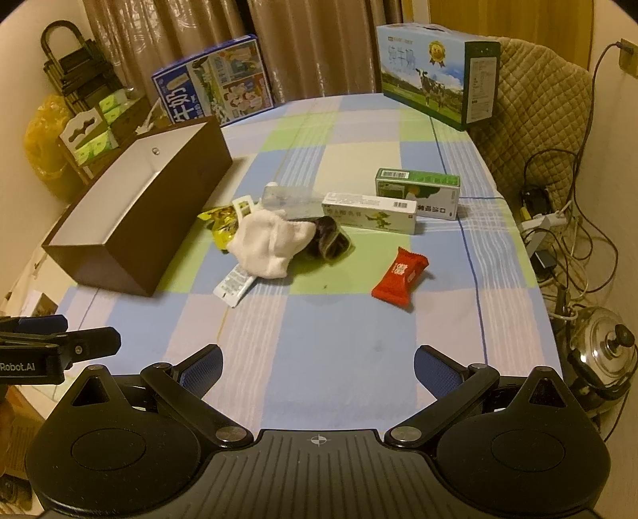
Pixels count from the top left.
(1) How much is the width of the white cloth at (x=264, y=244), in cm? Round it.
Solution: Measured across, the white cloth at (x=264, y=244) comes to 8 cm.
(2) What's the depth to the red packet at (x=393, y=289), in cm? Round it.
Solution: The range from the camera to the red packet at (x=393, y=289) is 31 cm.
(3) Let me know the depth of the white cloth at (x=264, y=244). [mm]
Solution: From the lens, the white cloth at (x=264, y=244) is about 344 mm away.
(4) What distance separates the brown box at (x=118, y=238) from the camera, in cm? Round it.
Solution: From where the picture was taken, the brown box at (x=118, y=238) is about 32 cm away.
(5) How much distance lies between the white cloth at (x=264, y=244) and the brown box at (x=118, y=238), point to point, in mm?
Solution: The real-world distance between the white cloth at (x=264, y=244) and the brown box at (x=118, y=238) is approximately 195 mm.
